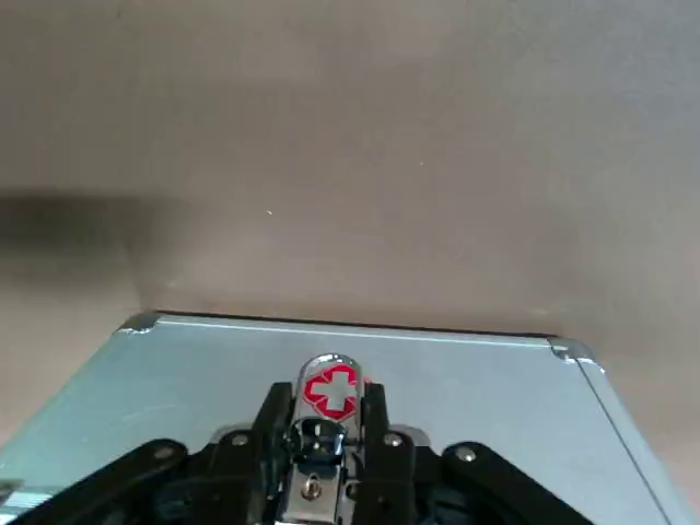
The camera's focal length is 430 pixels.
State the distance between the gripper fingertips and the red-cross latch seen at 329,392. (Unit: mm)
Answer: 6 mm
